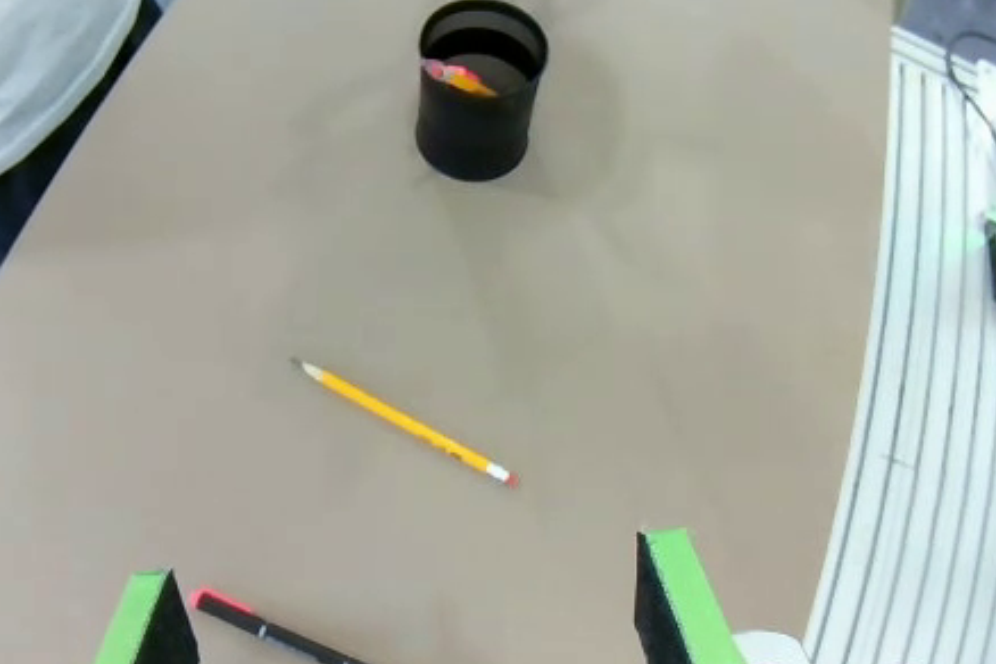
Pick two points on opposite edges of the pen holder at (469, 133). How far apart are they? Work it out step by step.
Physical span ~ 12.5 cm
Opposite edges: (479, 181), (484, 1)
Apparent span = sqrt((484 - 479)**2 + (181 - 1)**2) = 180 px
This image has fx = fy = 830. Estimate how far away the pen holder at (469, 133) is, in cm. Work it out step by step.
Depth = focal length * physical span / apparent span = 830 * 12.5 / 180 = 57.6 cm
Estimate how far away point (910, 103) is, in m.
0.776
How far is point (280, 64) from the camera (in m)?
0.613
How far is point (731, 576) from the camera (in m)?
0.477
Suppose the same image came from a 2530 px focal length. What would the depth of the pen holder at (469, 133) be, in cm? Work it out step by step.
Depth = focal length * physical span / apparent span = 2530 * 12.5 / 180 = 175.7 cm
